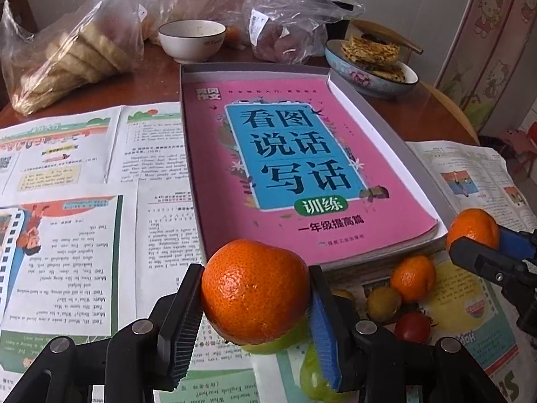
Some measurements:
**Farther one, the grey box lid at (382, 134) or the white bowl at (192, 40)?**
The white bowl.

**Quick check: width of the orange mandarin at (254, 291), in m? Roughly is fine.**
Approximately 0.04 meters.

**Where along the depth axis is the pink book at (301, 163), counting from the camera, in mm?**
Approximately 281 millimeters.

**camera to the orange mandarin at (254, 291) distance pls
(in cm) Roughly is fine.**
Approximately 9 centimeters.

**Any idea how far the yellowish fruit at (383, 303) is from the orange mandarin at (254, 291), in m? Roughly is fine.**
Approximately 0.13 meters.

